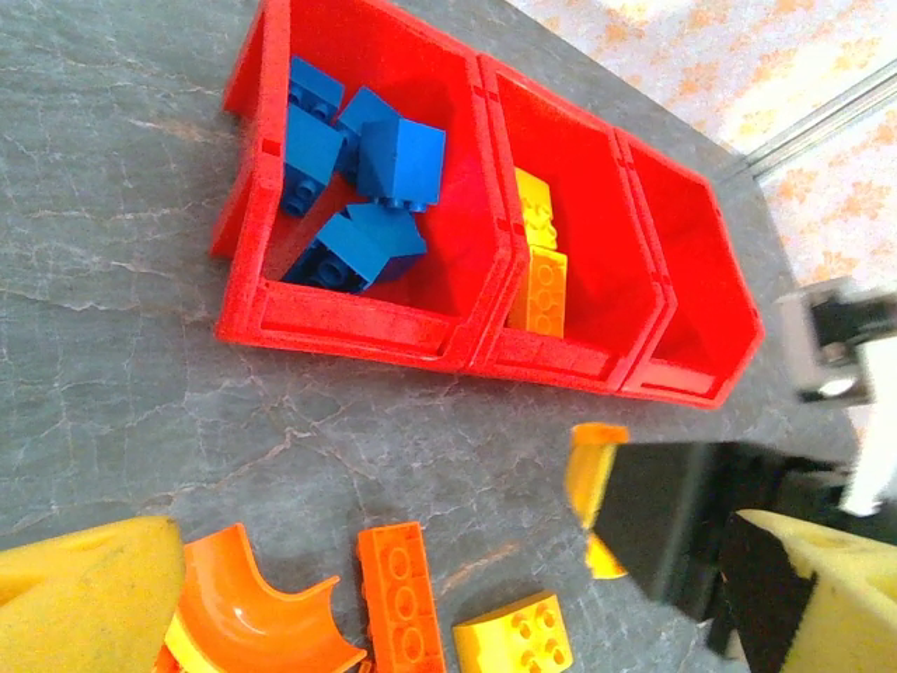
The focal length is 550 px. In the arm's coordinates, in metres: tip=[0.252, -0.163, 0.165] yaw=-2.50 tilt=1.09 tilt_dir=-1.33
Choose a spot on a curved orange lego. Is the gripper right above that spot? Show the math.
Curved orange lego: at (244, 624)
Where the gripper would land: (218, 591)
Offset right in the image ≈ 0.012 m
Offset up in the image ≈ -0.011 m
Image right, in the arm's axes = (cos(yaw), sin(yaw)) = (cos(-2.50), sin(-2.50)) = (-0.801, -0.598)
Image up, in the arm's axes = (-sin(yaw), cos(yaw)) = (0.598, -0.801)
Move = offset right × image right + offset up × image up = 0.012 × (-0.801, -0.598) + (-0.011) × (0.598, -0.801) = (-0.016, 0.002) m
New position = tip + move = (0.252, -0.163) + (-0.016, 0.002) = (0.236, -0.161) m
Distance to move = √((-0.016)² + 0.002²) = 0.016 m
Lined up (within 0.02 m)? 0.016 < 0.02, so yes
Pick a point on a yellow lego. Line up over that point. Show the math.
Yellow lego: at (534, 189)
Where the gripper would land: (218, 591)
Offset right in the image ≈ 0.154 m
Offset up in the image ≈ 0.253 m
Image right, in the arm's axes = (cos(yaw), sin(yaw)) = (cos(-2.50), sin(-2.50)) = (-0.801, -0.598)
Image up, in the arm's axes = (-sin(yaw), cos(yaw)) = (0.598, -0.801)
Move = offset right × image right + offset up × image up = 0.154 × (-0.801, -0.598) + 0.253 × (0.598, -0.801) = (0.028, -0.295) m
New position = tip + move = (0.252, -0.163) + (0.028, -0.295) = (0.280, -0.458) m
Distance to move = √(0.028² + (-0.295)²) = 0.296 m
Lined up before the move (within 0.02 m)? 0.296 ≥ 0.02, so no
